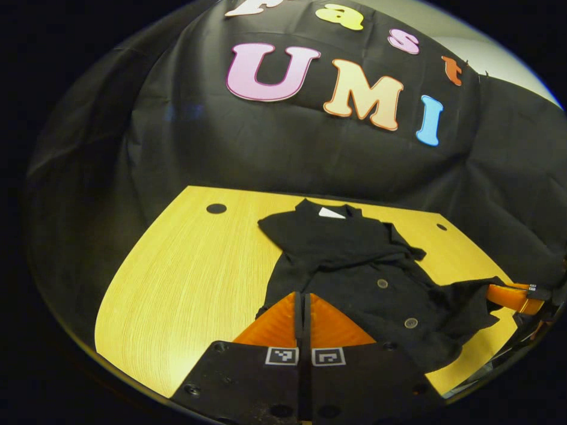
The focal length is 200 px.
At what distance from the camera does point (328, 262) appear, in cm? Roughly 30.0 centimeters.
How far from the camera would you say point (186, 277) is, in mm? Point (186, 277) sits about 262 millimeters away.
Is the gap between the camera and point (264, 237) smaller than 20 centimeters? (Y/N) N.
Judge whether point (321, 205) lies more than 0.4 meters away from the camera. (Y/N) Y.
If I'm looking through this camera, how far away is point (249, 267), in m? Point (249, 267) sits about 0.306 meters away.
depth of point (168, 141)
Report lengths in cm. 58.2 centimeters from the camera.
